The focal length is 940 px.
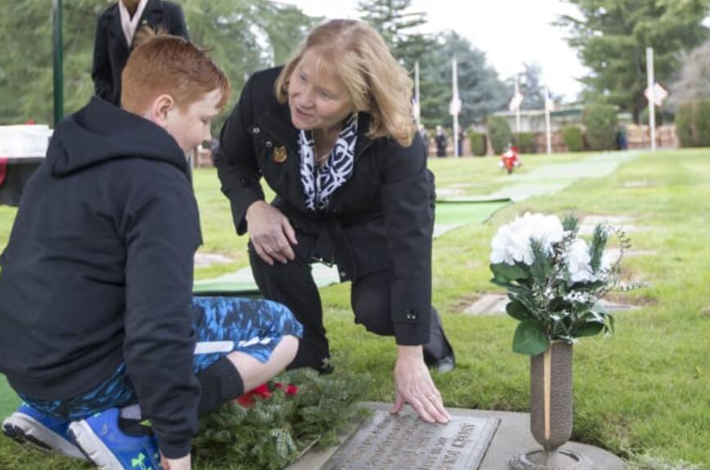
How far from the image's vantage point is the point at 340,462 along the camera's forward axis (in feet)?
8.41

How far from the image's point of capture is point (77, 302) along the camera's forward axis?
85.5 inches

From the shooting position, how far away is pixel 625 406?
2.97 metres

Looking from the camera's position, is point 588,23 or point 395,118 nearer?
point 395,118

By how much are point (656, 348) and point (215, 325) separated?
1.99 metres

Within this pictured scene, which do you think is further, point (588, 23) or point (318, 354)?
point (588, 23)

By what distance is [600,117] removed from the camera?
37875mm

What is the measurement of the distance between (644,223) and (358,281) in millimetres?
5825

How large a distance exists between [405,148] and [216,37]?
30.4m

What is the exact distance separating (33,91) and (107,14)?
31.1 m

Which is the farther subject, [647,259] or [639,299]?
[647,259]

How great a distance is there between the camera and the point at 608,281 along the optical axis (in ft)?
7.82

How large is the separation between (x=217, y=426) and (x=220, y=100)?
88cm

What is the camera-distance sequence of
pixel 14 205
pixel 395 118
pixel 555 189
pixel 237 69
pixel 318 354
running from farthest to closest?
pixel 237 69 → pixel 555 189 → pixel 14 205 → pixel 318 354 → pixel 395 118

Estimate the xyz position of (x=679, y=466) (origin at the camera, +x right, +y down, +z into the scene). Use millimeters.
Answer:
(729, 522, 2154)

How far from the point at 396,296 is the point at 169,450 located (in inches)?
35.7

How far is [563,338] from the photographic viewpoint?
2.37 m

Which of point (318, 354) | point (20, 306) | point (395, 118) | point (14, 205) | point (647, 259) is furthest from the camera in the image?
point (14, 205)

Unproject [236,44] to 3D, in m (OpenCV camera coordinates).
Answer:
(-4.17, -6.70, 33.13)

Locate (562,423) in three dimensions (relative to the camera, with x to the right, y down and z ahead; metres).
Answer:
(0.52, 0.48, 2.40)

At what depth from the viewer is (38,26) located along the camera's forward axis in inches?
1356

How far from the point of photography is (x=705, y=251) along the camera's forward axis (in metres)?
6.51

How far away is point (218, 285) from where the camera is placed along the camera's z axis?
5.53 m
